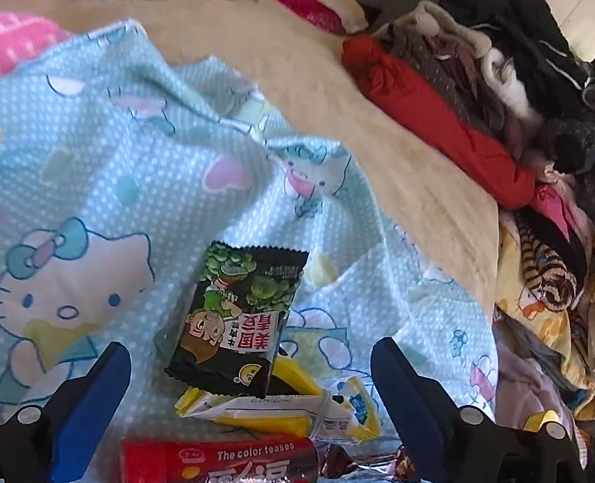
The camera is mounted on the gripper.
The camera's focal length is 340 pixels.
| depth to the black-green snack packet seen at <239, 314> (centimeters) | 15 |
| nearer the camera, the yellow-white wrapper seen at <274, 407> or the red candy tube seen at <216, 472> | red candy tube |
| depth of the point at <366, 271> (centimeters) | 25 |
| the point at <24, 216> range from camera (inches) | 6 |
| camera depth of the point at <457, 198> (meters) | 0.53 |
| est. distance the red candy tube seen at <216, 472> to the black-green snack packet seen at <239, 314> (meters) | 0.07 |
